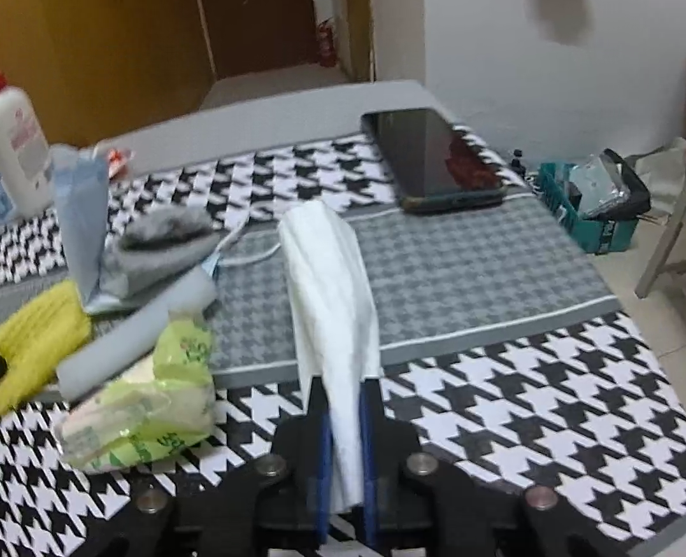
1. Which would the camera see as farther away: pixel column 138, row 125 or pixel column 48, row 93? Tell me briefly.
The more distant is pixel column 138, row 125.
2. Which would the camera see as farther away: pixel column 50, row 253 or pixel column 250, row 287? Tell me briefly.
The more distant is pixel column 50, row 253.
3. Which would the camera see as farther away: pixel column 179, row 101 or pixel column 114, row 504? Tell me briefly.
The more distant is pixel column 179, row 101.
4. what depth is pixel column 127, row 50 at
No need to be exact. Tell me briefly.
About 155 centimetres.
5. Distance of pixel column 114, row 504 relative to pixel column 127, row 50? No need to be exact. Tell me briefly.
Approximately 217 centimetres.
6. Distance of pixel column 48, row 93 relative to pixel column 138, row 125? No need to be exact. Tell me briefly.
My estimate is 70 centimetres.
7. Any idea how far pixel column 50, row 253 is from pixel column 250, row 287? No need to be exact. Tell me briefly.
Around 22 centimetres, point to point.
